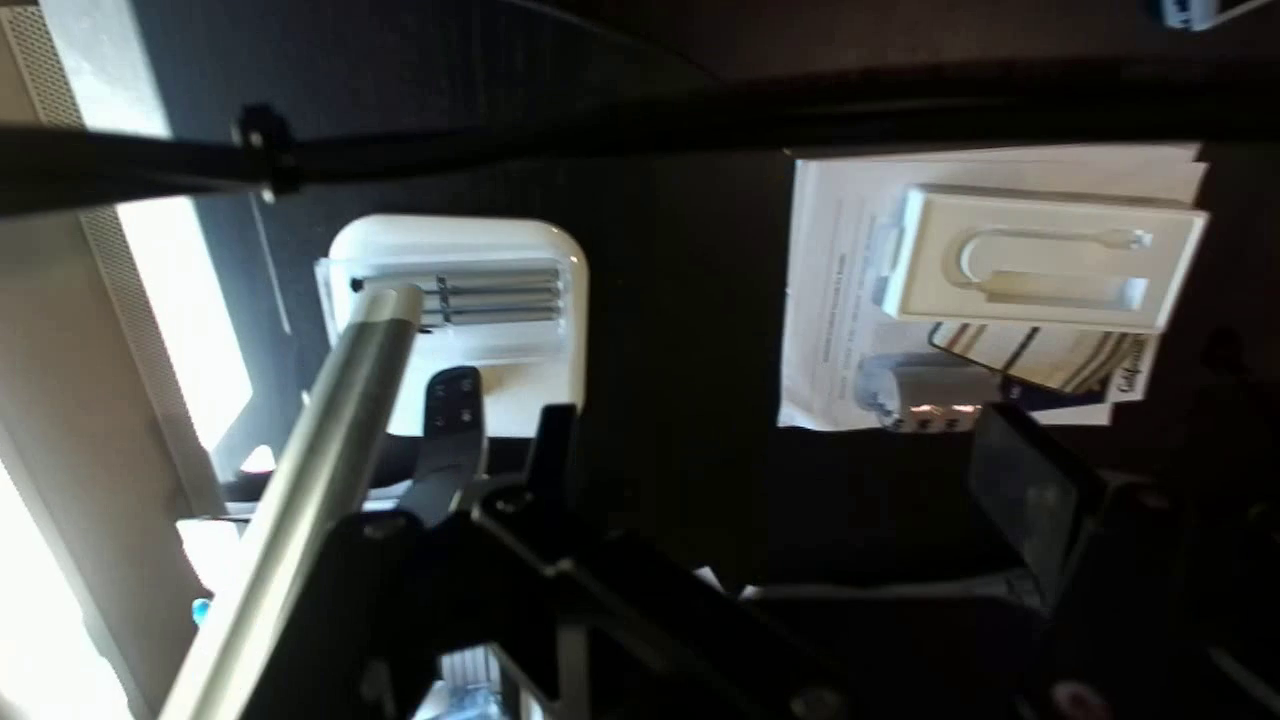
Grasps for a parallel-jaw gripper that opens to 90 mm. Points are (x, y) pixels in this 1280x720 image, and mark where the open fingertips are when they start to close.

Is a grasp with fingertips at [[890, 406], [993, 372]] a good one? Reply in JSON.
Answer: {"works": false, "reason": "finger_hits_object"}

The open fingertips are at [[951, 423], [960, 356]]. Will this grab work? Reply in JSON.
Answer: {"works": true}

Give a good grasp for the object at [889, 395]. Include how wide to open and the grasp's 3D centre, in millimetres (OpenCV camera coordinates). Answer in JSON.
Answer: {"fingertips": [[924, 436], [929, 343]], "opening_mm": 85, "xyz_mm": [218, 23, 567]}

